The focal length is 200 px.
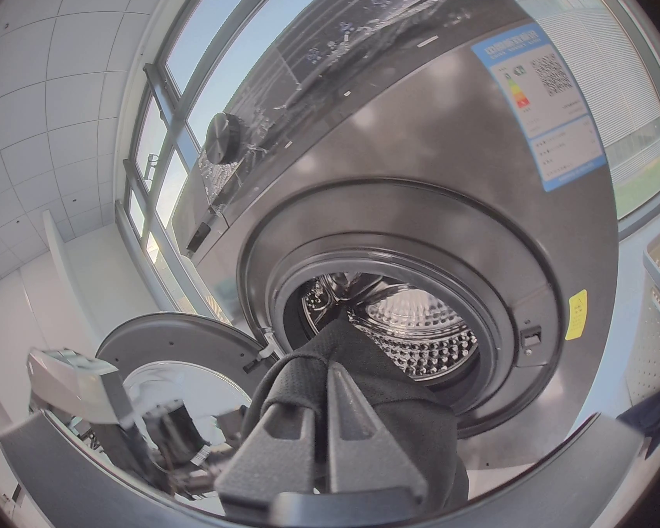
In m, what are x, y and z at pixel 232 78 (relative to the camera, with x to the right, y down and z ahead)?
(-0.593, -1.159, 0.874)

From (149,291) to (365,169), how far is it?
3.978 metres

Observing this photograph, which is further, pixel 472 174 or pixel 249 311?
pixel 249 311

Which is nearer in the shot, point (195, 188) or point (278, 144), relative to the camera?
point (278, 144)

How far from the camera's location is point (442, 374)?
0.303 m

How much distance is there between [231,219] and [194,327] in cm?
20.7

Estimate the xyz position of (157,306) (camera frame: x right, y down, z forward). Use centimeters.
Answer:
(-292.8, 75.8, 269.9)

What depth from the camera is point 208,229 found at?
28.9 centimetres

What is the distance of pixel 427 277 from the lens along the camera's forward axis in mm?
169

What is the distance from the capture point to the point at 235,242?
10.52 inches

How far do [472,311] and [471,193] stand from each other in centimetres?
10.5

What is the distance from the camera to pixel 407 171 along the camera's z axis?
0.449 ft

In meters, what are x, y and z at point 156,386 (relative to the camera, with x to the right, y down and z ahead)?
(-0.326, 0.240, 0.268)

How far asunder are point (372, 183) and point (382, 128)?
0.043m

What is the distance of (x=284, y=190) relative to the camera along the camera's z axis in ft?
0.627

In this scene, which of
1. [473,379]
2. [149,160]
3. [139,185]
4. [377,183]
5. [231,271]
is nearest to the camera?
[377,183]

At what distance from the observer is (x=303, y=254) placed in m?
0.232

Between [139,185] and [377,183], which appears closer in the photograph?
[377,183]

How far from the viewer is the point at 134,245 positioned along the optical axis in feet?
7.920

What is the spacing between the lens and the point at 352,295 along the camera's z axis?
614 millimetres

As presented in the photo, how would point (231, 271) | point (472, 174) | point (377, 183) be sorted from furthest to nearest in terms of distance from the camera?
1. point (231, 271)
2. point (377, 183)
3. point (472, 174)

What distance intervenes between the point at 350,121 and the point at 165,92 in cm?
216.6

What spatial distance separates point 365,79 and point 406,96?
0.107 ft
